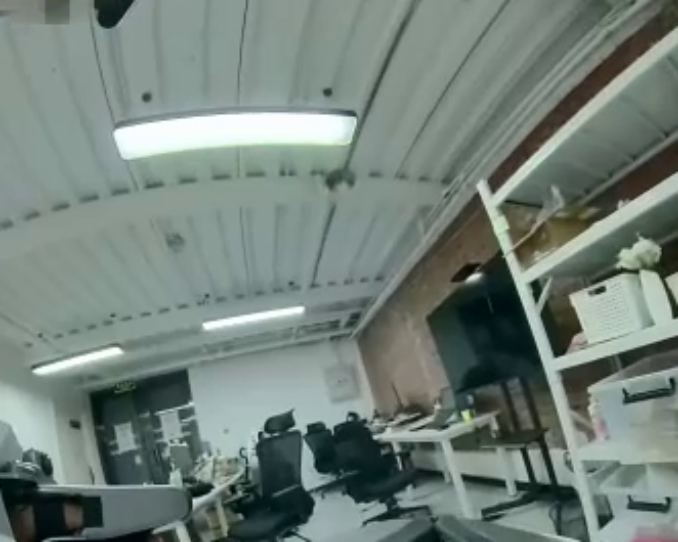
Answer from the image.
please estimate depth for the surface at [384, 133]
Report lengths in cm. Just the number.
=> 235.8
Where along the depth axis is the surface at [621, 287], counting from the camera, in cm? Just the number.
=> 81.5
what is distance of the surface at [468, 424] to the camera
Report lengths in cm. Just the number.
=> 200.7
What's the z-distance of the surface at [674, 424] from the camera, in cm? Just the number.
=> 46.1
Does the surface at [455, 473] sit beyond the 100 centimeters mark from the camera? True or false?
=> true
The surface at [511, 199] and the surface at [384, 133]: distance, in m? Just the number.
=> 1.218
